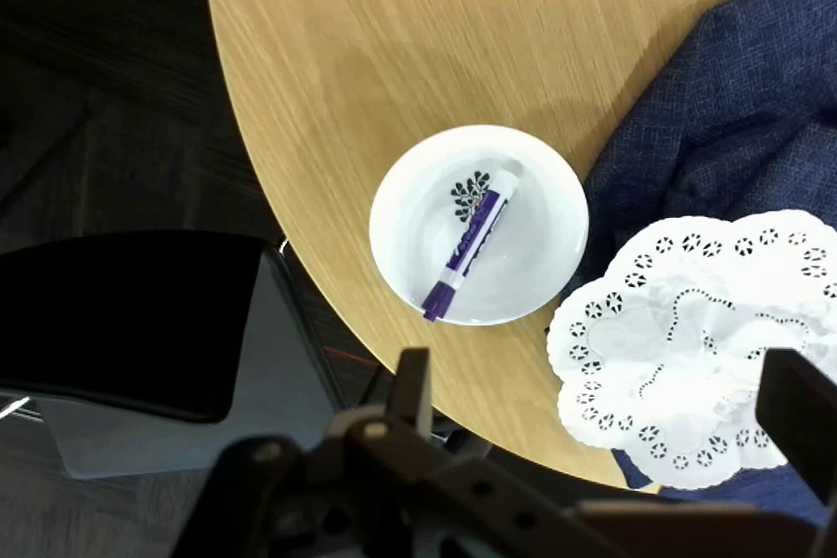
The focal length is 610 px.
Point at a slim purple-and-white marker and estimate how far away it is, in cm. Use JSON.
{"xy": [504, 180], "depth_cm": 42.9}
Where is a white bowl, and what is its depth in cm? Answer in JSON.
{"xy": [524, 269], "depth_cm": 45.7}
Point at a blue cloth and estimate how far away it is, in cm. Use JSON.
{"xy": [815, 105], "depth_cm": 42.5}
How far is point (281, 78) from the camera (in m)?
0.41
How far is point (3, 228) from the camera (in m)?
1.23
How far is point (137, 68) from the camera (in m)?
1.10
